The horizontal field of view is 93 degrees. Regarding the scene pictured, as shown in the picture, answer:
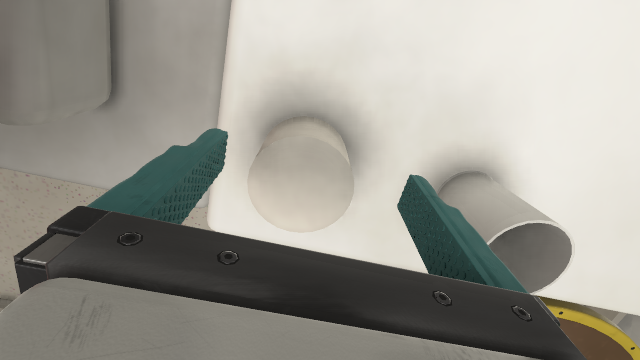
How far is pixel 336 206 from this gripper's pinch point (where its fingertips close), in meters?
0.042

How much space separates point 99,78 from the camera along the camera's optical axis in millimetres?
929

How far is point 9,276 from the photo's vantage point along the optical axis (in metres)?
1.511

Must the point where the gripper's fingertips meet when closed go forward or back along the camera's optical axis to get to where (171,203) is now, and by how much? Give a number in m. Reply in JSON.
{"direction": "back", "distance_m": 0.075}

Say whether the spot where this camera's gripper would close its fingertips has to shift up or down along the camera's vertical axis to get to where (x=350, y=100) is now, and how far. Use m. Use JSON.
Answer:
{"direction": "up", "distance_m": 0.060}

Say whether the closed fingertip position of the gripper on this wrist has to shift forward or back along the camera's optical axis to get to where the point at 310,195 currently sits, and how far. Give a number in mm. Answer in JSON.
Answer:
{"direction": "forward", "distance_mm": 28}

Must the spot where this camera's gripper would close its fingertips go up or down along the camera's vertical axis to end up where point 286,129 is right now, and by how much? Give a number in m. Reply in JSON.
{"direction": "up", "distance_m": 0.032}

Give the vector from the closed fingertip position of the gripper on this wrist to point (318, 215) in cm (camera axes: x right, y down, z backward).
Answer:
(0.1, 3.1, -3.4)

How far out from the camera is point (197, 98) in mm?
1049

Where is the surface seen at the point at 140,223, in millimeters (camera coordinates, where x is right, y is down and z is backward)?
(-41, 10, -70)

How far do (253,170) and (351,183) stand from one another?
6.8cm

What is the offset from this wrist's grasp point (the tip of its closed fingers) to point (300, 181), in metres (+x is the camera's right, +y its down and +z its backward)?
(-0.012, 0.006, -0.023)

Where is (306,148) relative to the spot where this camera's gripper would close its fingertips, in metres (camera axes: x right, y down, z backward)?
(-0.007, -0.015, -0.014)

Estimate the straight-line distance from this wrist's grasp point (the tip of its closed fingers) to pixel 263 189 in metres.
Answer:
0.047

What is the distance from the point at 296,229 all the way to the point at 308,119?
0.290 ft

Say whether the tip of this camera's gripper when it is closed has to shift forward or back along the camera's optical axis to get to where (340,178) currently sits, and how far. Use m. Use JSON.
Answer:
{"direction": "forward", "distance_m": 0.023}

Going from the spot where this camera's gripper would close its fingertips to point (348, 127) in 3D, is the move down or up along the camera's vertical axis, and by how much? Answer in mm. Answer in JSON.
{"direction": "up", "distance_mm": 39}

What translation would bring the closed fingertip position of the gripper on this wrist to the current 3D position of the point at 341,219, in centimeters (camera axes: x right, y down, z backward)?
(2.3, 4.4, -11.2)

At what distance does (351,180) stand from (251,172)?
0.228ft

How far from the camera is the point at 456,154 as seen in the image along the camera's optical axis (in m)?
0.271
